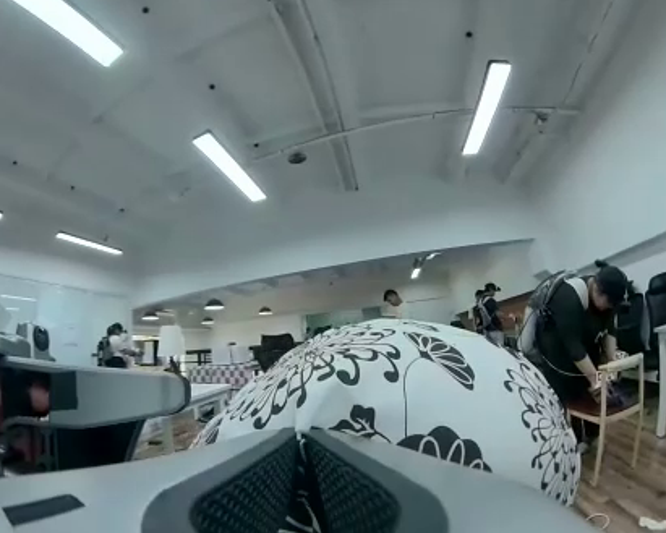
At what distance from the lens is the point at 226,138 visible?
114.84 inches

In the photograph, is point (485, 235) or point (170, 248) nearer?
point (485, 235)

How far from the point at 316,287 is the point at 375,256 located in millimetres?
2639

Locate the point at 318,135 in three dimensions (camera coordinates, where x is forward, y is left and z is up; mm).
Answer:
(3158, 168, 1780)

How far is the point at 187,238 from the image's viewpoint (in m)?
4.554

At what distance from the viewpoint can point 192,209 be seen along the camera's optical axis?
13.877 ft

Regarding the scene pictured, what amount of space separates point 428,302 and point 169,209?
6.350m

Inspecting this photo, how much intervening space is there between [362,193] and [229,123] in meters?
2.294

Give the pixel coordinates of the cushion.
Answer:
(410,394)

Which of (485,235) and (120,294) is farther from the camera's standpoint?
(120,294)

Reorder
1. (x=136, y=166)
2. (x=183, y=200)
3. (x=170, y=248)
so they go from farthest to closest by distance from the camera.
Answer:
(x=170, y=248) → (x=183, y=200) → (x=136, y=166)

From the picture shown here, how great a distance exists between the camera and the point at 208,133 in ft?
6.224

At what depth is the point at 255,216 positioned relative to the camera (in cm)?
435.8

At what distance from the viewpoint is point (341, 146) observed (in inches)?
126.04

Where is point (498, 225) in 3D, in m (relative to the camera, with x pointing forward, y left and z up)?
(3.534, -2.594, 0.695)

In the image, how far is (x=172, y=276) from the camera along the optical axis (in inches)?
174.83

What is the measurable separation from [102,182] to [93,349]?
322.5 cm

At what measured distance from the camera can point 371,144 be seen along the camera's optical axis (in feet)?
10.749
